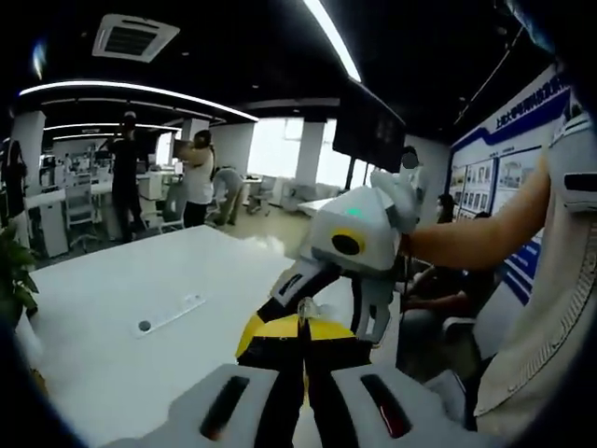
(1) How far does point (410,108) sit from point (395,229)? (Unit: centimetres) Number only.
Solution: 401.4
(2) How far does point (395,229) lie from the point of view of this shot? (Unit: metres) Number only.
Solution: 0.145
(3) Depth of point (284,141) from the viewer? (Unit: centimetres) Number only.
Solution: 507.4
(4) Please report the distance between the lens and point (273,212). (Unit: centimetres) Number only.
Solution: 516.9
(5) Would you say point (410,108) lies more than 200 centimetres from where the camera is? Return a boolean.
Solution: true
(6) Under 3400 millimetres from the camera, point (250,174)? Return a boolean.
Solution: false
